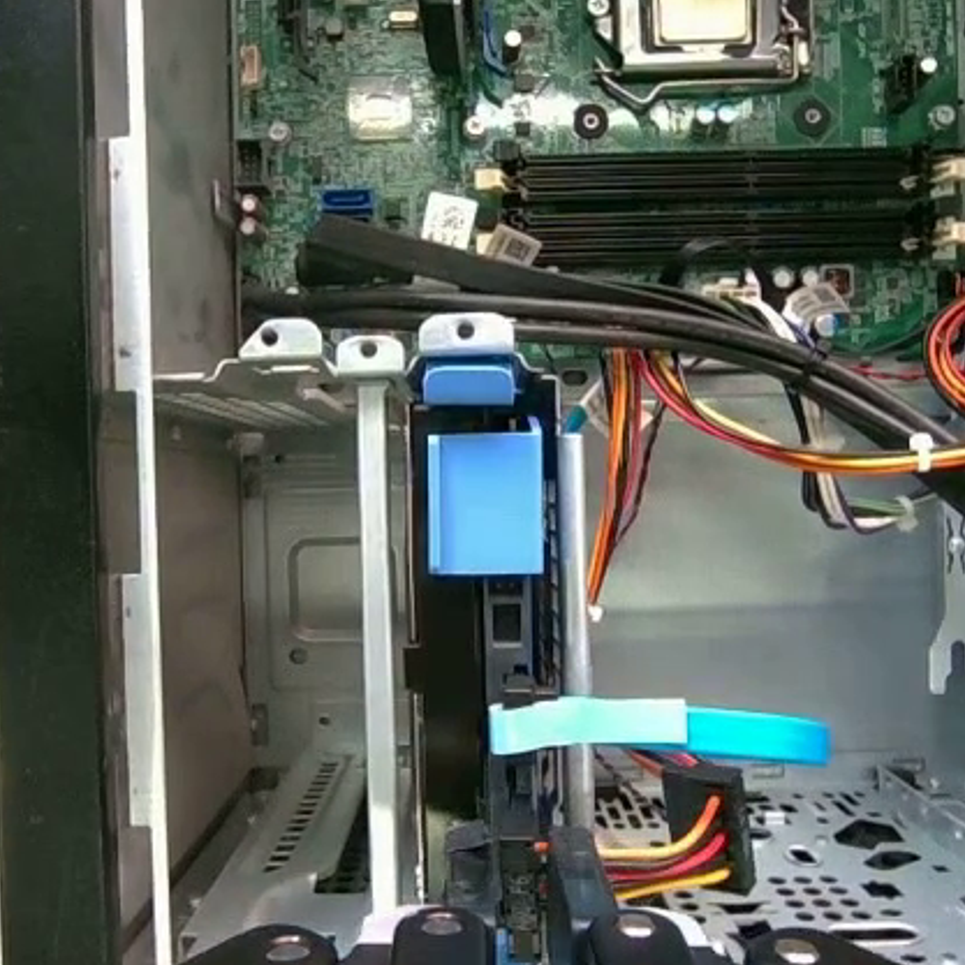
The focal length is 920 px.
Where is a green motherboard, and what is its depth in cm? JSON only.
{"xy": [343, 107], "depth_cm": 30.8}
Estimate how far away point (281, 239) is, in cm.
30.9
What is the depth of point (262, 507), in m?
0.323
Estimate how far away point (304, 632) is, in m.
0.324
